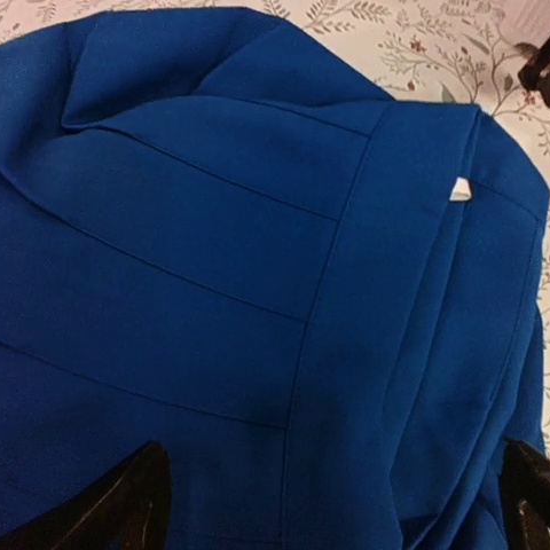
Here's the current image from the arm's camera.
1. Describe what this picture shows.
A blue garment with stitched seams and a wide band lies bunched up on a pale fabric with a leafy branch pattern, with dark gripper parts at the edges.
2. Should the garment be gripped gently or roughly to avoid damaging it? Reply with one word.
Gently
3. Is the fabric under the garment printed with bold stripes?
No, it is printed with leafy branches.
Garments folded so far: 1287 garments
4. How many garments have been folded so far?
1287 garments
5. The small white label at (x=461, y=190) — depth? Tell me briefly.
Looks like 6.6 in.
